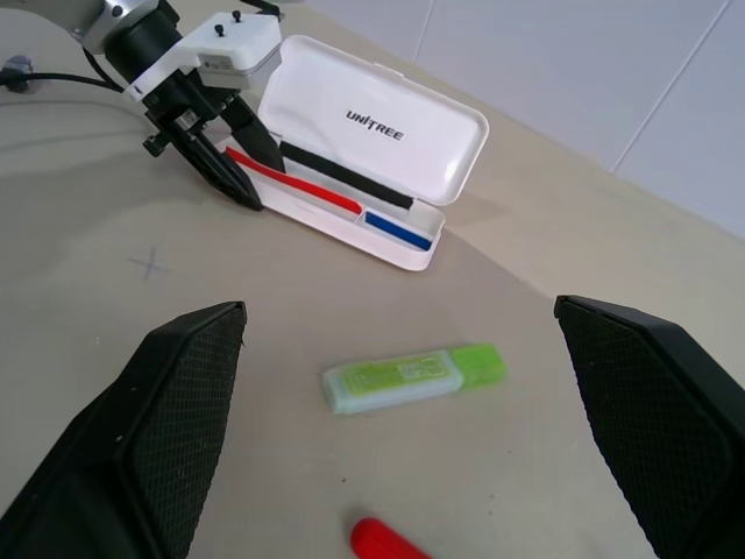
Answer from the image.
Give your best guess for how wide the green highlighter is.

26 millimeters

Estimate the distance that separates the green highlighter at (370, 384) and the red marker at (374, 540).

80 millimeters

What's the range from the camera to the green highlighter?

256 millimeters

Depth to the red marker at (374, 540), please.

196 millimeters

